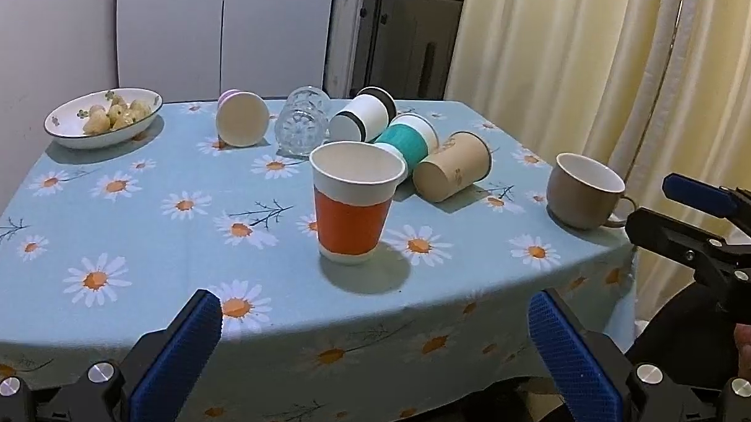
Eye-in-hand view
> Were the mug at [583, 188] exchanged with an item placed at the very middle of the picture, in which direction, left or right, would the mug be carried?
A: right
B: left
B: left
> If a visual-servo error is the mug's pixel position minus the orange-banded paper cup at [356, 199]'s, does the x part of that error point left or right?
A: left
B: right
B: right
